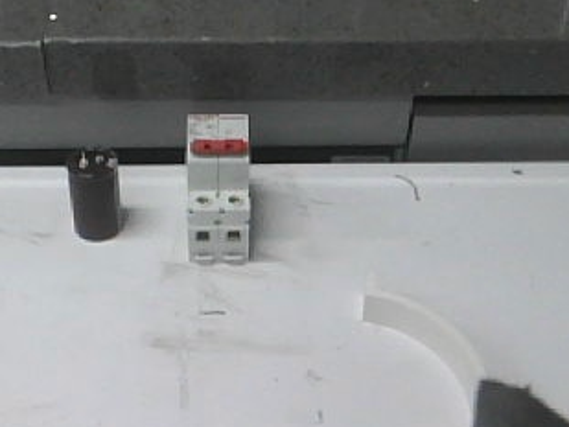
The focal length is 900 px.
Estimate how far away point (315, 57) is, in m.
0.534
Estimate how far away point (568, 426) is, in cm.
10.3
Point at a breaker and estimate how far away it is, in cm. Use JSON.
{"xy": [218, 137], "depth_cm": 50.0}
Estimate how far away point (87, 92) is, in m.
0.556
